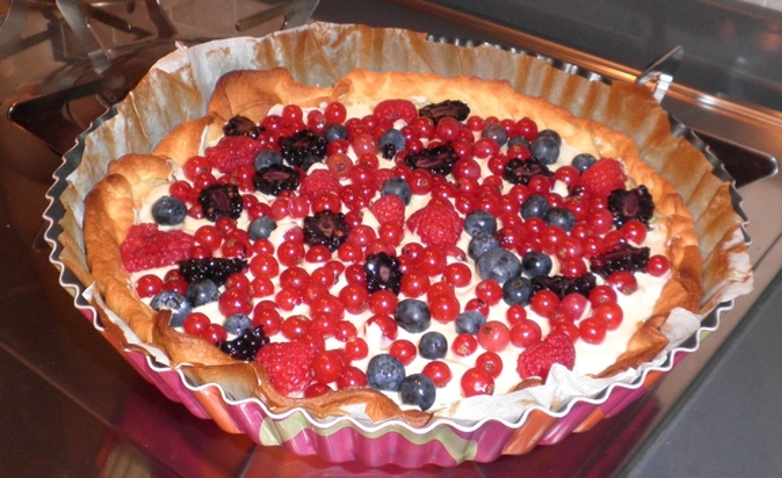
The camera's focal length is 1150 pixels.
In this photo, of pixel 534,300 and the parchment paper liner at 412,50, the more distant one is the parchment paper liner at 412,50.
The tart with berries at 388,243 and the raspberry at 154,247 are 9.1cm apart.
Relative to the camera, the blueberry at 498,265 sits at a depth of 43.7cm.
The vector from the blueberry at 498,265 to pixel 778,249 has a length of 12.7cm.
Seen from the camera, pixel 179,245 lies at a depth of 44.2cm.
